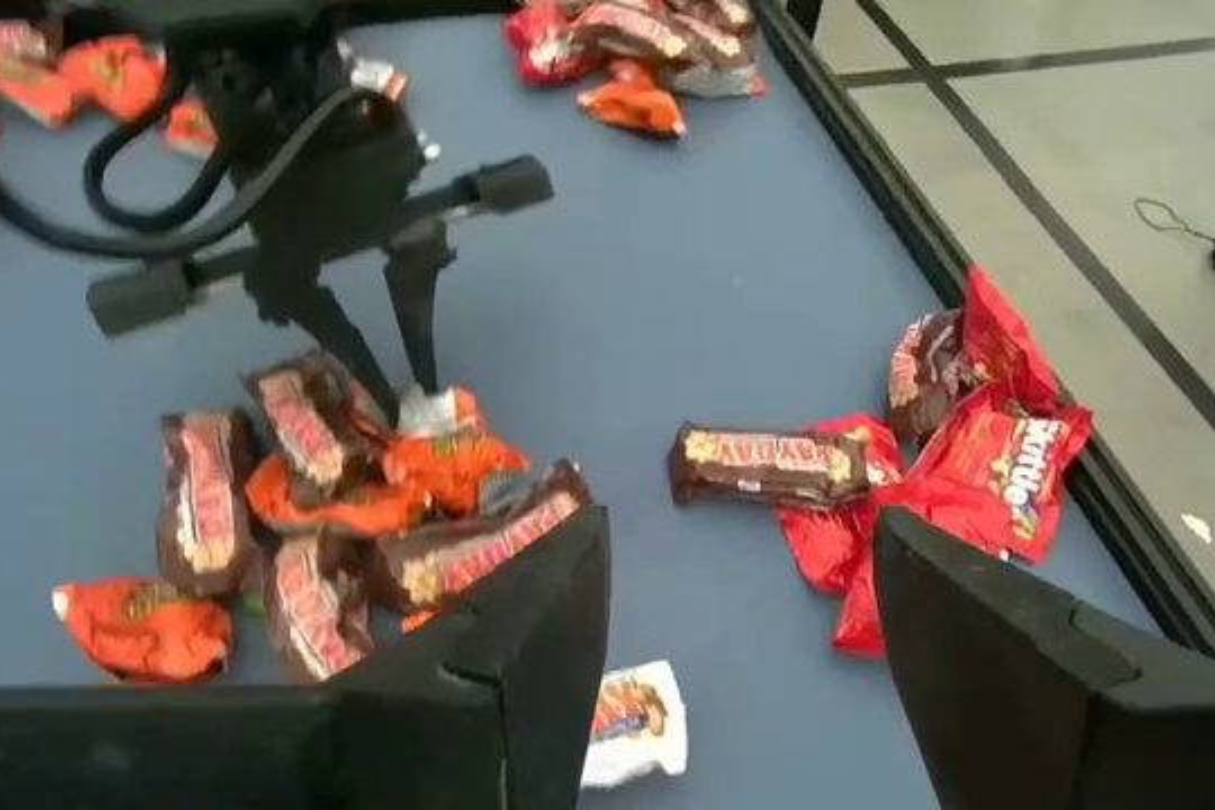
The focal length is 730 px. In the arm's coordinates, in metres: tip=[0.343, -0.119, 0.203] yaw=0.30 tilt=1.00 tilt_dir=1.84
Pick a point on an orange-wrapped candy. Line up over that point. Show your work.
Orange-wrapped candy: pixel (151, 633)
Spot straight below the gripper: (680, 771)
Gap right in the image ≈ -0.197 m
Gap up in the image ≈ 0.042 m
Image right, in the arm's axes = (cos(yaw), sin(yaw)) = (cos(0.30), sin(0.30)) = (0.955, 0.296)
Image up, in the arm's axes = (-sin(yaw), cos(yaw)) = (-0.296, 0.955)
Move = gap right · image right + gap up · image up = -0.197 · (0.955, 0.296) + 0.042 · (-0.296, 0.955) = (-0.201, -0.018) m
Target = tip + move = (0.343, -0.119) + (-0.201, -0.018) = (0.142, -0.137) m
Distance to move = √((-0.201)² + (-0.018)²) = 0.202 m
Lined up before the move (within 0.02 m)? 0.202 ≥ 0.02, so no
